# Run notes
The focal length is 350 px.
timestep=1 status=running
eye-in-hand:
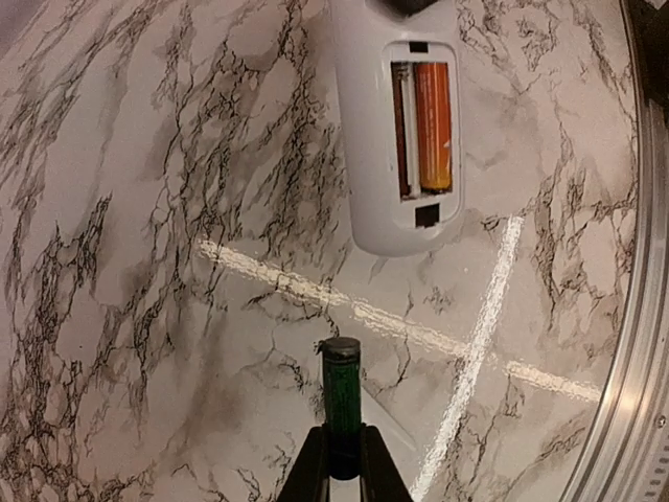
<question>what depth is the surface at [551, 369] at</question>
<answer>~7.7 in.</answer>
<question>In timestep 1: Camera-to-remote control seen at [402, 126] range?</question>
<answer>~4.2 in.</answer>
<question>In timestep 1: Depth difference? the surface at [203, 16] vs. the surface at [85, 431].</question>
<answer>~2.2 in.</answer>
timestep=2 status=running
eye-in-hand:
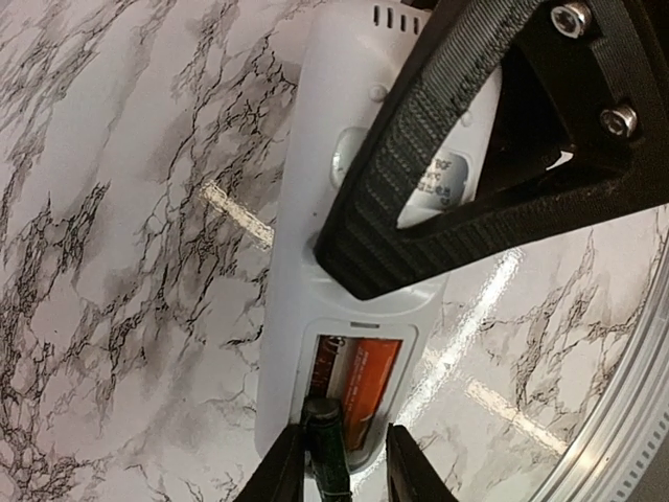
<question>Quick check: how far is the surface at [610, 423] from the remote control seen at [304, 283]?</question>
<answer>~11.6 in.</answer>
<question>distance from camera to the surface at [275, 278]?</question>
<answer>~3.1 in.</answer>
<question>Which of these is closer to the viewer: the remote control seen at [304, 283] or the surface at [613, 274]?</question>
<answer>The remote control seen at [304, 283].</answer>
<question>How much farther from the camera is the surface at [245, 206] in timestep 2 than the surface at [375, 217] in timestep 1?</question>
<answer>3.4 in.</answer>
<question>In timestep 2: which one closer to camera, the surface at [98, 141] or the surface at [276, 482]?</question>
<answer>The surface at [276, 482].</answer>
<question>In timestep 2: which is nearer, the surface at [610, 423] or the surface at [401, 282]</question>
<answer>The surface at [401, 282].</answer>
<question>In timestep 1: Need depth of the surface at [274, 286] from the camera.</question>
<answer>~8.1 in.</answer>
